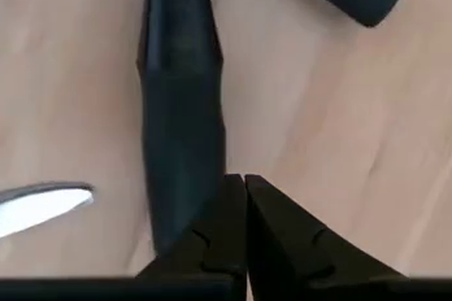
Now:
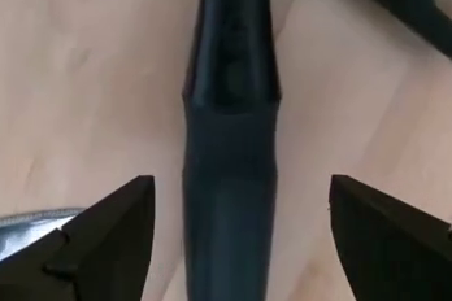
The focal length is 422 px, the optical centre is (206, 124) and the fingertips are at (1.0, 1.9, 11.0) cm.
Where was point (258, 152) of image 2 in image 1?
[207, 107]
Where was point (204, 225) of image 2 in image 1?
[165, 180]
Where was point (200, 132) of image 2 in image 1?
[155, 95]
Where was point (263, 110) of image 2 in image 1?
[208, 70]
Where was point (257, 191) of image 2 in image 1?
[209, 143]
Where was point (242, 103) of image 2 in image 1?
[189, 65]
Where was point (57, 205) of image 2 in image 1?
[25, 183]
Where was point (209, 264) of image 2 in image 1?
[172, 218]
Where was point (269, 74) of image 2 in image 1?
[211, 37]
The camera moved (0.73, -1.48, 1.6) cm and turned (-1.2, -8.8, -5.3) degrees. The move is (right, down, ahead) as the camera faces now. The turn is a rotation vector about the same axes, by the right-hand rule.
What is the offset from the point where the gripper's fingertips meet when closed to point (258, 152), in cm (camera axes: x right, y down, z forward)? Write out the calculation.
In image 1: (207, 107)
Lens distortion: small
Corrected for the turn = (207, 107) rotated by (1.2, 8.8, 5.3) degrees = (274, 101)
Shift in y = 101 - 152 = -51 px
Pixels from centre = 101 - 124 = -23 px
Depth = (focal length · move down - pixels from centre · move ahead) / shift = (422 · (-1.48) - (-23) · 1.6) / (-51) = (-624.56 - (-36.8)) / (-51) = -587.76 / (-51) = 11.5 cm
Right of the camera = (x - centre x) · depth / focal length = (258 - 206) · 11.5 / 422 = 1.4 cm
Down from the camera = (y - centre y) · depth / focal length = (152 - 124) · 11.5 / 422 = 0.8 cm
From the fingertips = (right, down, depth) - fingertips = (1.4, 0.8, 11.5) - (1.0, 1.9, 11.0) = (0.4, -1.1, 0.5) cm
Would closing now pinch that exact spot? maybe
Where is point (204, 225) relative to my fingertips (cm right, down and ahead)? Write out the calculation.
In image 1: (165, 180)
Lens distortion: small
Corrected for the turn = (165, 180) rotated by (1.2, 8.8, 5.3) degrees = (225, 170)
Shift in y = 170 - 225 = -55 px
Pixels from centre = 170 - 124 = 46 px
Depth = (focal length · move down - pixels from centre · move ahead) / shift = (422 · (-1.48) - 46 · 1.6) / (-55) = (-624.56 - 73.6) / (-55) = -698.16 / (-55) = 12.7 cm
Right of the camera = (x - centre x) · depth / focal length = (204 - 206) · 12.7 / 422 = -0.1 cm
Down from the camera = (y - centre y) · depth / focal length = (225 - 124) · 12.7 / 422 = 3.0 cm
From the fingertips = (right, down, depth) - fingertips = (-0.1, 3.0, 12.7) - (1.0, 1.9, 11.0) = (-1.1, 1.1, 1.7) cm
Would closing now pinch that exact spot? maybe
